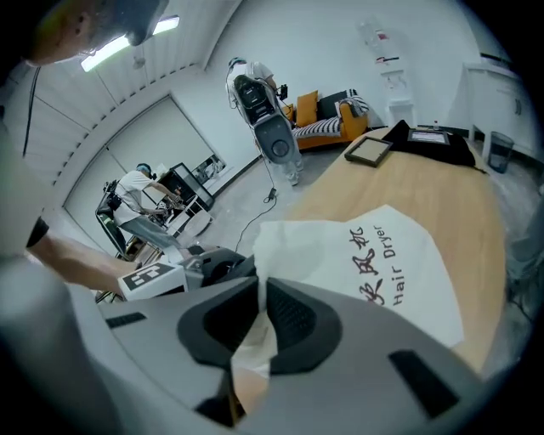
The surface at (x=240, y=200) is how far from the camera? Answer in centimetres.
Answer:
Roughly 183.2 centimetres.
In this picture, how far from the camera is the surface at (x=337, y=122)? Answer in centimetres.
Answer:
Roughly 102.9 centimetres.
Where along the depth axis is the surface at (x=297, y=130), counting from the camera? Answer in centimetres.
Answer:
Roughly 153.7 centimetres.
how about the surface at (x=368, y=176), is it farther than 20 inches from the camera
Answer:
No.
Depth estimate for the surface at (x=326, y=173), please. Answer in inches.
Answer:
Roughly 14.9 inches.
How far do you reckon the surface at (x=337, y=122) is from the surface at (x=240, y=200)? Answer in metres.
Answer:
Roughly 1.534 metres.
